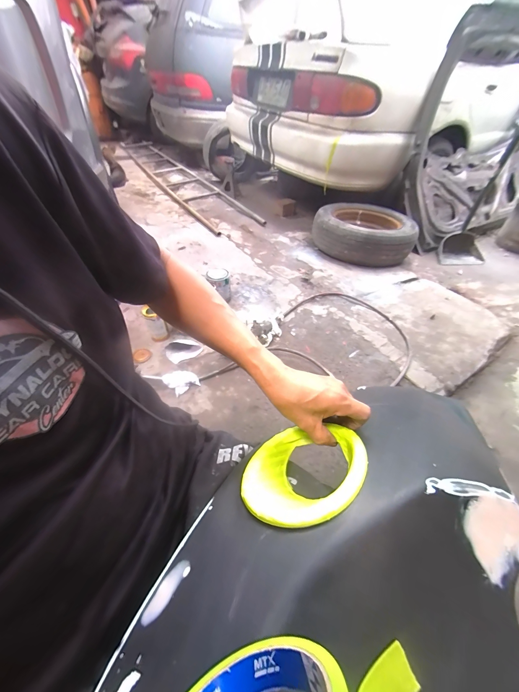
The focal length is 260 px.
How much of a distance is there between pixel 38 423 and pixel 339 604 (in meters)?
0.250

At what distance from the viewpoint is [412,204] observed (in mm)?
1548

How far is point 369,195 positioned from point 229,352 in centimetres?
173.1

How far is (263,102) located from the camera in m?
1.761

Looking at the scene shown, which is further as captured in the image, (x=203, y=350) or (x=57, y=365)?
(x=203, y=350)

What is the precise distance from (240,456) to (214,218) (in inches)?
76.57

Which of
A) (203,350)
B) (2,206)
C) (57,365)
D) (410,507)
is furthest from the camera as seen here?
(203,350)

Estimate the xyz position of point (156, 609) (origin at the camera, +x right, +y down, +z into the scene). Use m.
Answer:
(-0.081, 0.208, 0.203)

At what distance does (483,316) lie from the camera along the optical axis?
112.5 centimetres

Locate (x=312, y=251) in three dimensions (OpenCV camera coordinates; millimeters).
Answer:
(319, -562, 1539)

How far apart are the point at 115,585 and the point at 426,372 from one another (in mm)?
982

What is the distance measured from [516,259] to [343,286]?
1254mm

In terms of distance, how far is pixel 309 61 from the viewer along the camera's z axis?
1410 millimetres

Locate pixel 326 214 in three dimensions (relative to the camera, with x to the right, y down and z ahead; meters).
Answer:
(0.383, -0.756, 1.476)

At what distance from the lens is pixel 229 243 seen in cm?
161.9

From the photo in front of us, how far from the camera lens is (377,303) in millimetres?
1200

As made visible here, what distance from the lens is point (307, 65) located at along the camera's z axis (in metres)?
1.386

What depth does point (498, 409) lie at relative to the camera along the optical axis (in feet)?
2.865

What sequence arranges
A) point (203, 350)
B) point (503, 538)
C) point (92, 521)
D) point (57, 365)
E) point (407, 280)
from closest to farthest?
point (57, 365), point (92, 521), point (503, 538), point (203, 350), point (407, 280)

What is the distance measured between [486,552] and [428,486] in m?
0.088

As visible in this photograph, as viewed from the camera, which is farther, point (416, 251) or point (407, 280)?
point (416, 251)

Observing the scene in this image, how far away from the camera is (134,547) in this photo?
255 millimetres

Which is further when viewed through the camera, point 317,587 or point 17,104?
point 317,587
